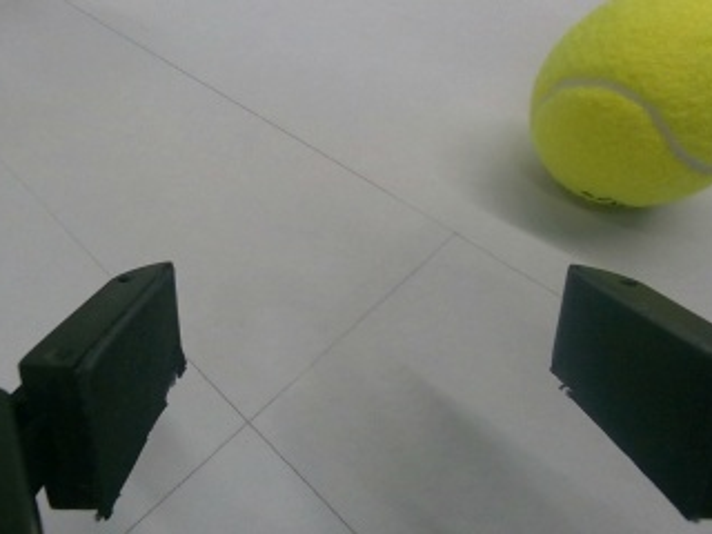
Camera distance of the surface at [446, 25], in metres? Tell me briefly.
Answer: Along the camera's viewing axis, the surface at [446, 25] is 0.270 m out.
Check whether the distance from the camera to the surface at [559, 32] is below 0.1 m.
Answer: No
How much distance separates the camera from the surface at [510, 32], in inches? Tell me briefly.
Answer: The depth of the surface at [510, 32] is 10.5 in.
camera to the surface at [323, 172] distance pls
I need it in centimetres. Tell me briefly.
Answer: In camera coordinates, the surface at [323, 172] has a depth of 18.8 cm.
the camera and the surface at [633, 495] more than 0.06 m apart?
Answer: Yes
